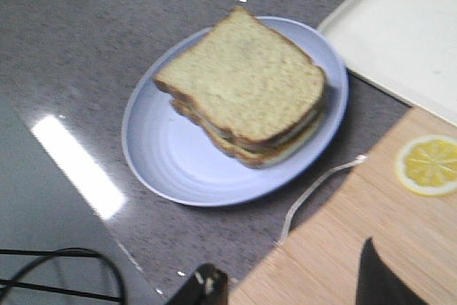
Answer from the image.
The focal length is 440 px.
tcp to the light blue plate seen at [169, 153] along the approach axis, how far
Options: 14.0 centimeters | 32.9 centimeters | 50.4 centimeters | 21.5 centimeters
Answer: 32.9 centimeters
Gripper-to-bread seen at [246, 81] alignment offset, please.
Options: 3.6 centimeters to the left, then 0.8 centimeters up | 3.6 centimeters to the right, then 0.8 centimeters up
Answer: 3.6 centimeters to the left, then 0.8 centimeters up
left or right of the jaws: the light blue plate
Options: left | right
Answer: left
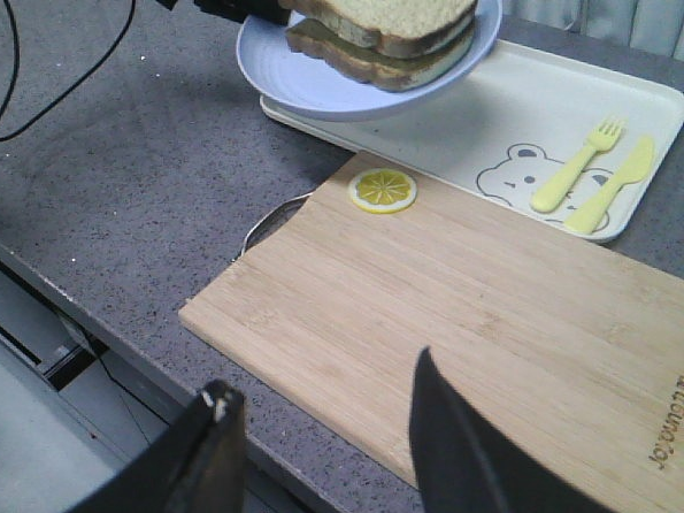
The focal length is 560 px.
tcp to the light blue plate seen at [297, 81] along the approach axis, how far
Options: 4.3 centimeters | 9.2 centimeters | 19.6 centimeters | 41.7 centimeters
Answer: 41.7 centimeters
Gripper-to-light blue plate alignment offset, please.
Options: 2.0 centimeters to the left, then 4.6 centimeters down | 2.0 centimeters to the left, then 4.6 centimeters up
Answer: 2.0 centimeters to the left, then 4.6 centimeters up
left or right of the jaws: the cutting board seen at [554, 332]
Options: right | left
Answer: right
